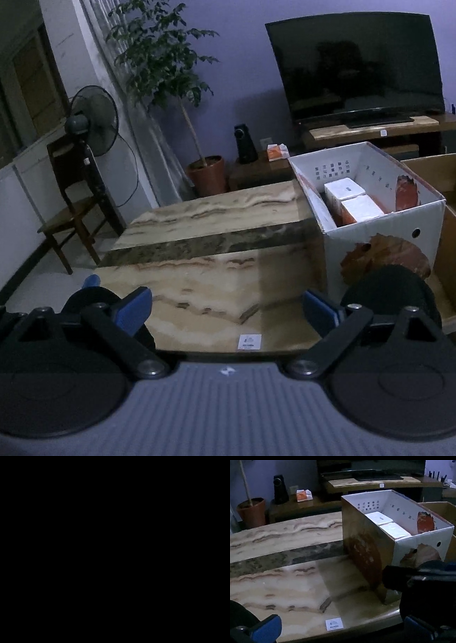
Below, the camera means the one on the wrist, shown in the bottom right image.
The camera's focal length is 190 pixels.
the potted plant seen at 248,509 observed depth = 1.37m.
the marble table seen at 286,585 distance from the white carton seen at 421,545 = 0.43m.
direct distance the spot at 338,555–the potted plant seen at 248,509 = 1.05m.
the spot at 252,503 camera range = 1.52m.
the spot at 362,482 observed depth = 1.57m.
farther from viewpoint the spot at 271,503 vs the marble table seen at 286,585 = The spot at 271,503.
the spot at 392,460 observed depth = 1.65m.
